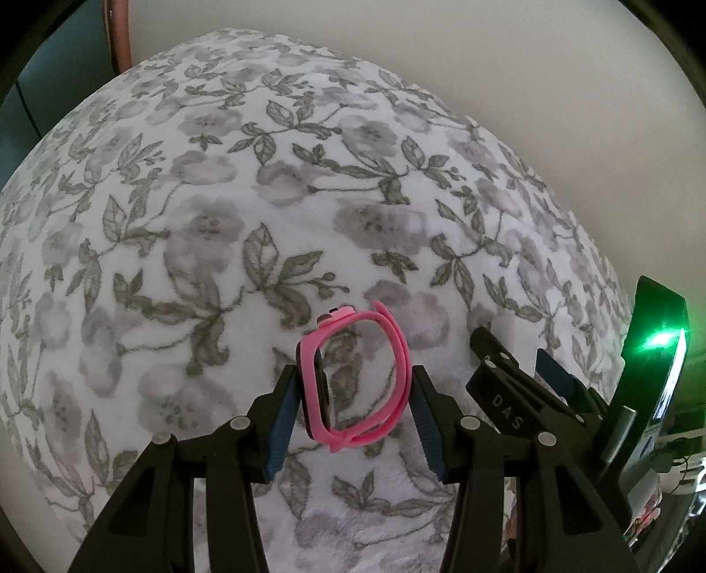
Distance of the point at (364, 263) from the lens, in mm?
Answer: 190
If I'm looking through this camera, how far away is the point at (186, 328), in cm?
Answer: 14.9
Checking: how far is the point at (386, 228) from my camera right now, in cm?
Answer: 19.9
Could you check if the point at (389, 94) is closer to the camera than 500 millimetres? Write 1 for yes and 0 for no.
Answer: 1
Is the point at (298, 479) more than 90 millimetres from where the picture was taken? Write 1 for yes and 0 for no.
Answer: 1
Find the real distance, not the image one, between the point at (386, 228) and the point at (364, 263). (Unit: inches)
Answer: 1.4
